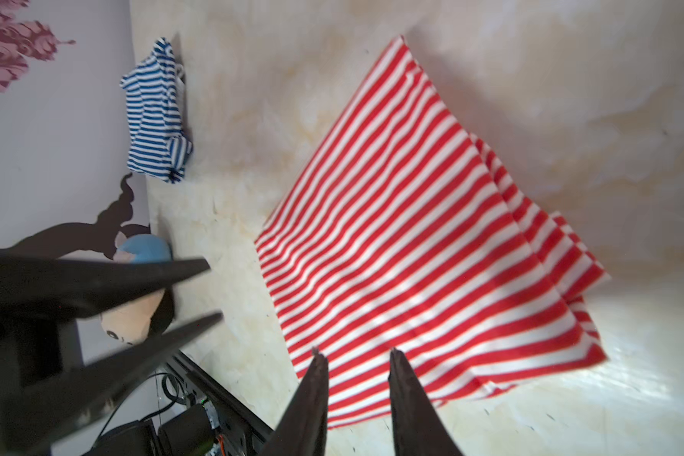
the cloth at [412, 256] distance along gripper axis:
7.3 cm
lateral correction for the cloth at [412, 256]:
right
